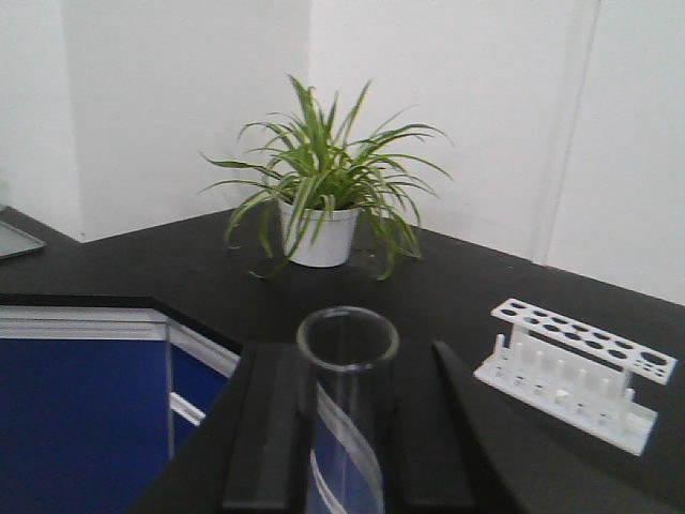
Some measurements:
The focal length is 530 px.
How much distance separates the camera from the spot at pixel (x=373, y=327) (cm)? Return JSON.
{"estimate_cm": 10.4}
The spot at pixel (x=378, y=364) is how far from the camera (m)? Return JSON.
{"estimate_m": 0.094}
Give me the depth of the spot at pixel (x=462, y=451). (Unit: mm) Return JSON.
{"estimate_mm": 82}
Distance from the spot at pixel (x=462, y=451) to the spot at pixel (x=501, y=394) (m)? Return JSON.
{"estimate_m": 0.684}
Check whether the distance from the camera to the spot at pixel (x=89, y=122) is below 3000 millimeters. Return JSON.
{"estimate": true}
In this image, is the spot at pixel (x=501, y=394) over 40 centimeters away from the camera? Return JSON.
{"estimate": true}
